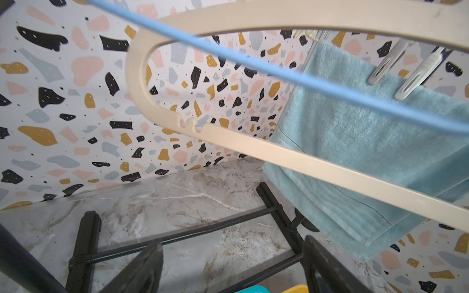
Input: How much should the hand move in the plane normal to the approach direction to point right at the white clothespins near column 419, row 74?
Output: 254 mm to the right, 76 mm up
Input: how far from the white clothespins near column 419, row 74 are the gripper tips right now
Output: around 320 mm
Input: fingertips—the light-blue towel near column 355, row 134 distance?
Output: around 299 mm
